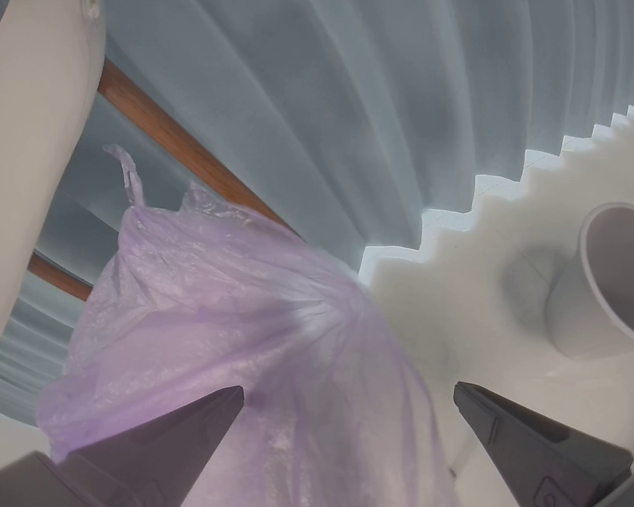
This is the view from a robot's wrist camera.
estimated depth of pixel (429, 213) = 63.0 cm
estimated 3D distance, pixel (458, 93) to pixel (393, 319) = 49.9 cm
camera-to-pixel (294, 207) distance = 42.1 cm
closer: pixel (439, 232) or pixel (166, 183) = Pixel (166, 183)
which nearer pixel (458, 93) vs pixel (487, 168) = Pixel (458, 93)
estimated depth of pixel (393, 319) = 52.1 cm
distance from pixel (487, 168) to pixel (294, 207) = 55.7 cm
